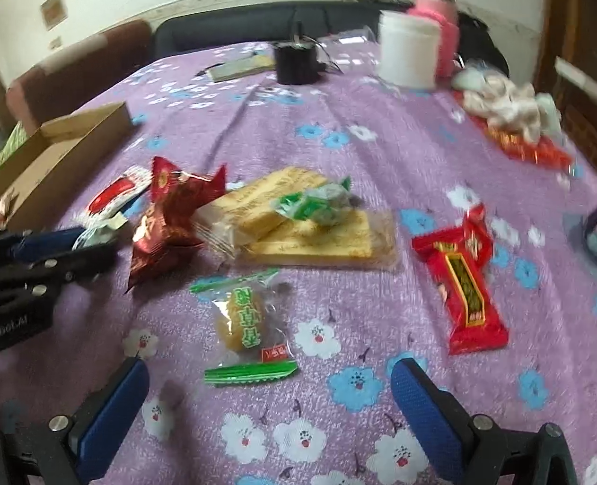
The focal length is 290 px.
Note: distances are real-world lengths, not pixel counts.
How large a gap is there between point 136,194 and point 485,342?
24.3 cm

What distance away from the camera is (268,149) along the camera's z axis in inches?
8.92

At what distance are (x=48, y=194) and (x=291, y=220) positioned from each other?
0.729ft

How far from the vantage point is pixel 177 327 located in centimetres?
13.0

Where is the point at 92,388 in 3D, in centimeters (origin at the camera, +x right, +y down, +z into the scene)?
(-10.2, 7.1, 10.4)

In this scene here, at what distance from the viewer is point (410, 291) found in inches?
5.46

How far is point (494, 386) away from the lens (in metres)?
0.10

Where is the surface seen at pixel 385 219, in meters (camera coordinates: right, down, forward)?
(0.052, -0.015, 0.169)

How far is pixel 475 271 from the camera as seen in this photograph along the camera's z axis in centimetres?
12.8

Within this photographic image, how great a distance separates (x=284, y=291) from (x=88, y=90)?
1.62 metres

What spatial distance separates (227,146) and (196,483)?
23.5cm

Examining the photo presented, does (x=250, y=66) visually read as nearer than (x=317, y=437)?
No

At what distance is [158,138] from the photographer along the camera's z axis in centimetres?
25.7

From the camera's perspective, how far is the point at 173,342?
12.4cm

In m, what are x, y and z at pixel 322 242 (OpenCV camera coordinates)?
(0.012, 0.000, 0.151)

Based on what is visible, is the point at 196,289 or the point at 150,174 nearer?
the point at 196,289

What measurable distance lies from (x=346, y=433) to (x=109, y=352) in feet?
0.40

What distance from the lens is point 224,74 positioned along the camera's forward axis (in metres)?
0.39

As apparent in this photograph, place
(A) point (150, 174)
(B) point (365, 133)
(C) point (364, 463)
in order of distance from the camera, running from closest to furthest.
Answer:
(C) point (364, 463) < (A) point (150, 174) < (B) point (365, 133)

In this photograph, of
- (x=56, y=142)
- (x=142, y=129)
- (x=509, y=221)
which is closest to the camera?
(x=509, y=221)

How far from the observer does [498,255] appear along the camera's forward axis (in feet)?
0.50

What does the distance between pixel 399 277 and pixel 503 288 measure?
0.226ft
